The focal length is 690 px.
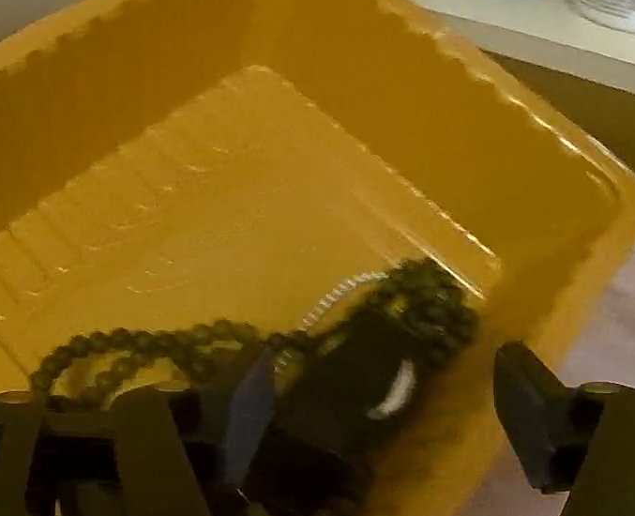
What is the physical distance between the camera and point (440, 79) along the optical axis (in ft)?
0.92

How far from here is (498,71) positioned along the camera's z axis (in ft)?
0.89

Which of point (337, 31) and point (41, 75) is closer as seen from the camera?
point (41, 75)

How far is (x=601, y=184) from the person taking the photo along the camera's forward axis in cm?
26.4

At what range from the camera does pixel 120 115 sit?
26.7 cm

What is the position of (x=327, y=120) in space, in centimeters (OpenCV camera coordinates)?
(0.4, -6.2, 31.4)

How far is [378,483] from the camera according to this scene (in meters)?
0.22

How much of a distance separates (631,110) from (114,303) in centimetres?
27.3

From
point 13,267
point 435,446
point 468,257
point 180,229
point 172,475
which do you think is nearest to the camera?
point 172,475

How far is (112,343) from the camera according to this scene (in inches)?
9.35

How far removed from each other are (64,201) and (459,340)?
16.1cm

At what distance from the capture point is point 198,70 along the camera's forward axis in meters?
0.29

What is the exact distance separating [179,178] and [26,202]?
0.06 meters

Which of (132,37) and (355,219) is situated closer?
(132,37)

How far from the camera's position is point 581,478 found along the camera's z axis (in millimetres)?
71

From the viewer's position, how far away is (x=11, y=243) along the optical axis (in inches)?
9.66

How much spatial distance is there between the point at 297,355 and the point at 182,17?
13.6cm

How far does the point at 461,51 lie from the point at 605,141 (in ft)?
0.45

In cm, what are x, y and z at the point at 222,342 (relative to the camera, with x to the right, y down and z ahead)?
(-3.4, 3.0, 24.9)

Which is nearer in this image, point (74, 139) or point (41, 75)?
point (41, 75)

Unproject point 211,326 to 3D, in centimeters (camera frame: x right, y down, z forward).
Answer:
(-3.8, 2.5, 25.1)

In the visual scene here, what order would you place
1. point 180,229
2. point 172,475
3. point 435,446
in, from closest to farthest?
point 172,475
point 435,446
point 180,229

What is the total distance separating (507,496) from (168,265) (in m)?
0.15
